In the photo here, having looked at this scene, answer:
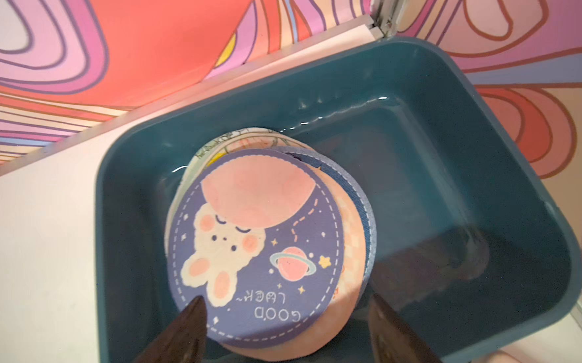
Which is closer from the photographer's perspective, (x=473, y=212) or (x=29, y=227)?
(x=473, y=212)

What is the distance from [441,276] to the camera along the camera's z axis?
0.710ft

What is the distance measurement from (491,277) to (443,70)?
18.3 centimetres

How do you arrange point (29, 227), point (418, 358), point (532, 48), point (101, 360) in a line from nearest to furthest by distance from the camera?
point (418, 358), point (101, 360), point (532, 48), point (29, 227)

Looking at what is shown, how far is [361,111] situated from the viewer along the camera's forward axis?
0.277m

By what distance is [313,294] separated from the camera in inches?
7.63

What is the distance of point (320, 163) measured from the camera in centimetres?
23.1

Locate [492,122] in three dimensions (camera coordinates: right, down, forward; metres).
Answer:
(0.170, -0.047, 0.189)

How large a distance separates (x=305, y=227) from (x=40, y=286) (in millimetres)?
306

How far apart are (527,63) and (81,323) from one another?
0.517 meters

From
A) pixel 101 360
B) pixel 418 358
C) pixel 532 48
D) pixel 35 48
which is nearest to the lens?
pixel 418 358

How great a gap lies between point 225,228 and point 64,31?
26.4 cm

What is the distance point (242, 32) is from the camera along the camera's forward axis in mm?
309

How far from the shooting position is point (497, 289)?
183 mm

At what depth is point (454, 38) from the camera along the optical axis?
0.280m

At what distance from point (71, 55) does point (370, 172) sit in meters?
0.368

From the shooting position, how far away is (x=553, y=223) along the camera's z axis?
163 mm

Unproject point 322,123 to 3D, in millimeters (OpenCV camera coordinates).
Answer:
(39, -68, 278)

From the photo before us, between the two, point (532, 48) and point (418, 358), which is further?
point (532, 48)

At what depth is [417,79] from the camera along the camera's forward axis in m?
0.243

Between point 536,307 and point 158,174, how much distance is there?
0.351 m

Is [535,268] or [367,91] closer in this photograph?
[535,268]

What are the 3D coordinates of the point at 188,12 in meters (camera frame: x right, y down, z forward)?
(-0.123, -0.189, 0.264)
